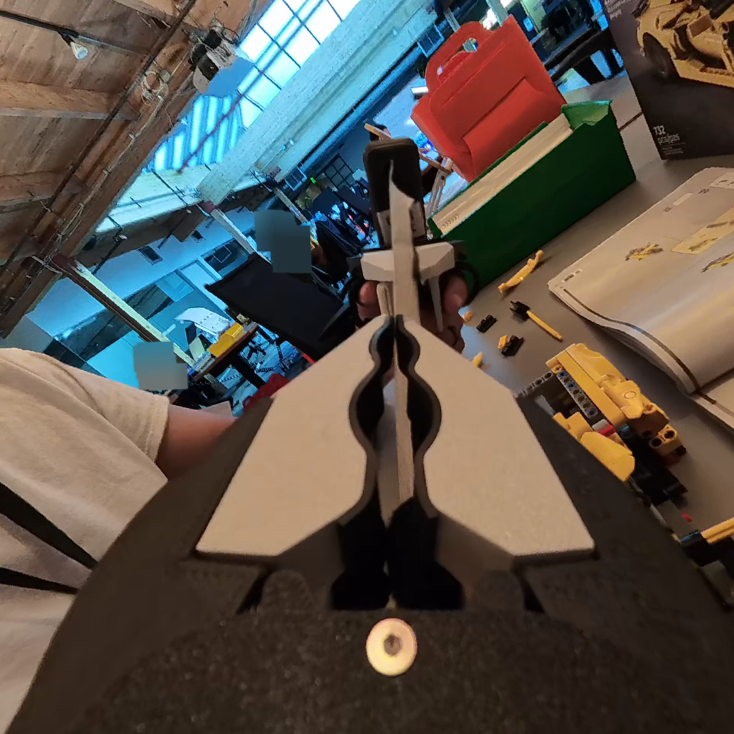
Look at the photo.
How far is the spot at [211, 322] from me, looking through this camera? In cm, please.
Close to 415.1 cm.
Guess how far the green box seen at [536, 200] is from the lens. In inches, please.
Around 20.5 in.
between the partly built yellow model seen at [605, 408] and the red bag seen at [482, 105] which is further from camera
Farther: the red bag
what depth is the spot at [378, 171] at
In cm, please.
33.7 cm from the camera.
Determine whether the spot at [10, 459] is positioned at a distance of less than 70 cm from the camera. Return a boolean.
True
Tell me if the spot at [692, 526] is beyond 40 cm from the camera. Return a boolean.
False
